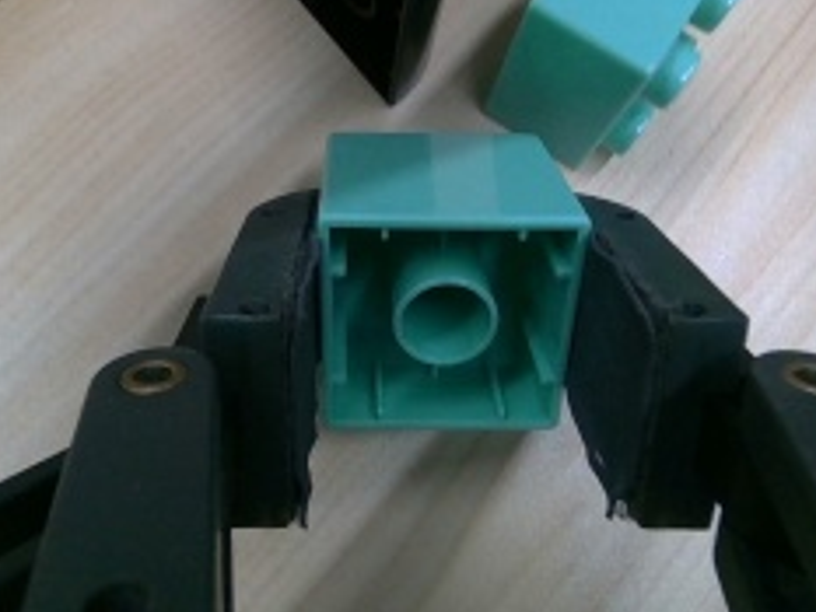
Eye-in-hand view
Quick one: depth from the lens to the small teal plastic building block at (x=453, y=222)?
8 centimetres
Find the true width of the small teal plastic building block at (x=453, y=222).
3 centimetres
